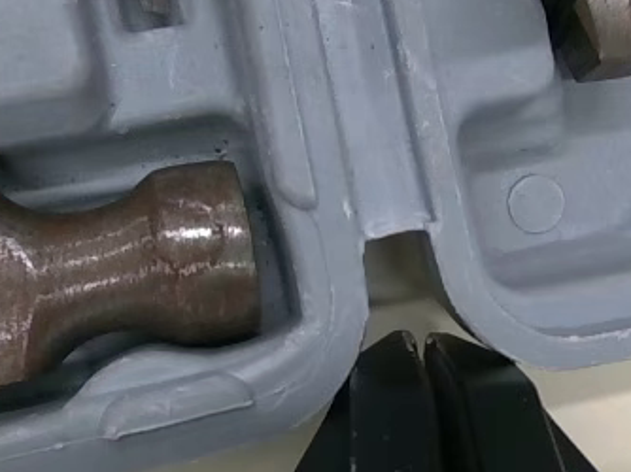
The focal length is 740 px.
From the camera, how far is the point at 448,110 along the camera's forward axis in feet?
0.302

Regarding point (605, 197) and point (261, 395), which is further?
point (605, 197)

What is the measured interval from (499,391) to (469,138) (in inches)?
1.28

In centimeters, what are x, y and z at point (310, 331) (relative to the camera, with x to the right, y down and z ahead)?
(-0.1, 1.0, 8.0)

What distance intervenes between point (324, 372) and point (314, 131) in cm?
2.7

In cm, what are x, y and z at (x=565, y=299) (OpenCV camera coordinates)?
(2.9, 0.7, 8.4)

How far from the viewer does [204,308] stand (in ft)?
0.269

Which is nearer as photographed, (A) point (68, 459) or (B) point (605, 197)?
(A) point (68, 459)

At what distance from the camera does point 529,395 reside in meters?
0.078

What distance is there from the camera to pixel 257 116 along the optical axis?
0.283 ft

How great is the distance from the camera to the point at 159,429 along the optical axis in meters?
0.079

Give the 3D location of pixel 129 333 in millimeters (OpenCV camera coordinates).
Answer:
(-21, 11, 86)

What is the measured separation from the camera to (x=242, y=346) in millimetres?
81

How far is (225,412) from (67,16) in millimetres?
47

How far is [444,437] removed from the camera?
0.079 meters

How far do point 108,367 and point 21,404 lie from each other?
0.53 inches

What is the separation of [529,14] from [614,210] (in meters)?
0.031

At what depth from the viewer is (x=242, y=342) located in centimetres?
8.3

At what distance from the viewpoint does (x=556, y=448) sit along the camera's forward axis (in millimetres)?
70
